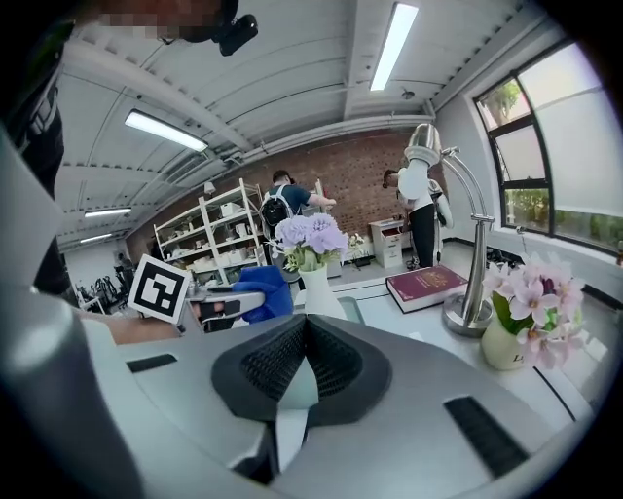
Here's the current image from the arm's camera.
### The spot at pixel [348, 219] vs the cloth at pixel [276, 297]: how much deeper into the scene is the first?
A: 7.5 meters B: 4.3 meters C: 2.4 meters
C

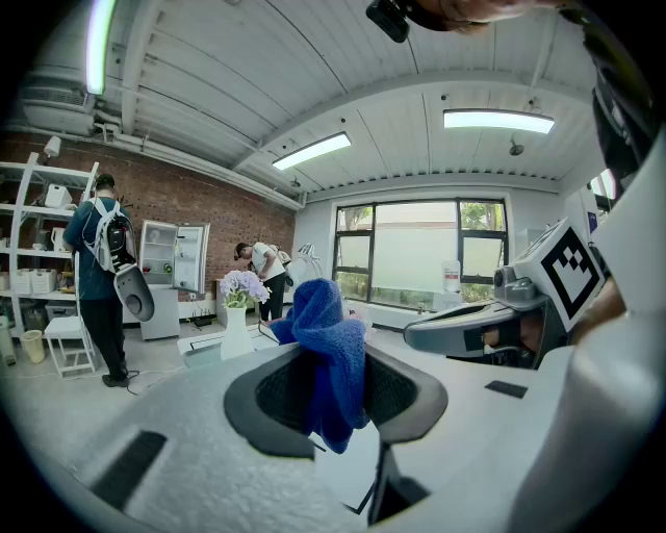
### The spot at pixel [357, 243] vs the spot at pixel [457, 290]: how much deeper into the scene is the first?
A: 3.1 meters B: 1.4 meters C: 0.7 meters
B

